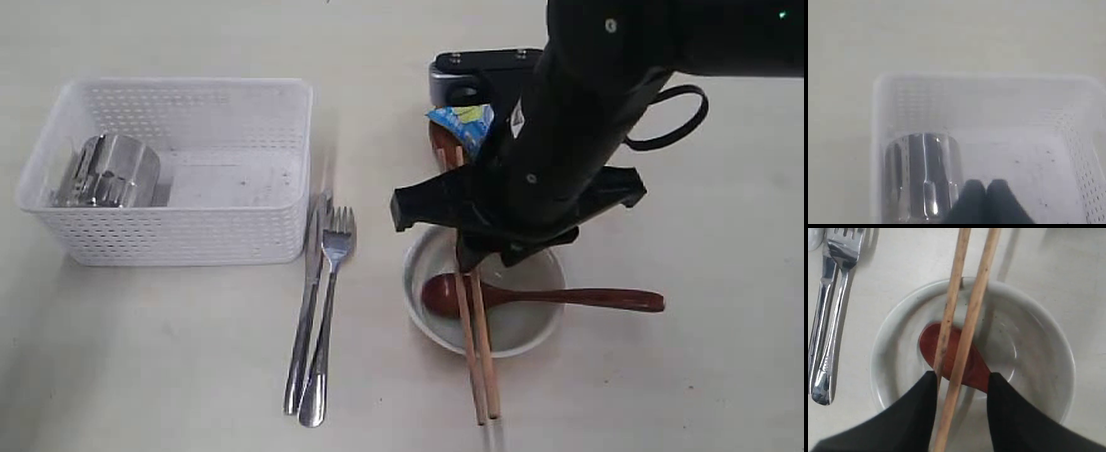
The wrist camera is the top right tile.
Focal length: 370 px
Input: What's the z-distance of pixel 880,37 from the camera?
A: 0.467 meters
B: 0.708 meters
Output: A
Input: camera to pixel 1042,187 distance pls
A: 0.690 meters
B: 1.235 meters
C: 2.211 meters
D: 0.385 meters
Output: D
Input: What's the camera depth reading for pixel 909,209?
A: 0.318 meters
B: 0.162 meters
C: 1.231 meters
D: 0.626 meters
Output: A
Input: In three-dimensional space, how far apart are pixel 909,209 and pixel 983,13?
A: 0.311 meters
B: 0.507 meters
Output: A
